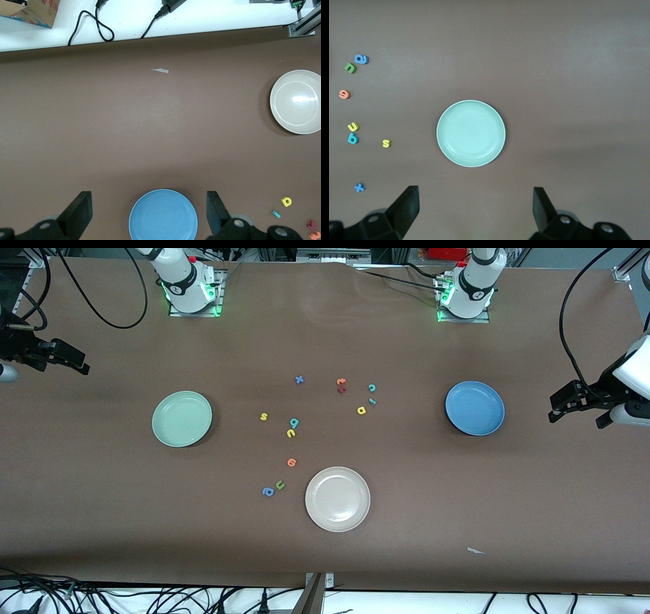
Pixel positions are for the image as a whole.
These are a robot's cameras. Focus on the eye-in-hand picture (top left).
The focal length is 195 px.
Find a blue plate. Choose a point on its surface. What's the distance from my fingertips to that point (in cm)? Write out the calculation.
Where the fingertips would meet: at (150, 195), depth ≈ 16.4 cm
Blue plate: at (163, 215), depth ≈ 57.3 cm
Forward = object depth - fingertip depth = 57.3 - 16.4 = 40.9 cm
Right of the fingertips ≈ 1.5 cm
Down from the fingertips ≈ 21.4 cm
Total distance = √(forward² + right² + down²) = √(40.9² + 1.5² + 21.4²) = 46.2 cm
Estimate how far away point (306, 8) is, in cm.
62.0
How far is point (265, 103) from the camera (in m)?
0.60
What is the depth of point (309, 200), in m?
0.58
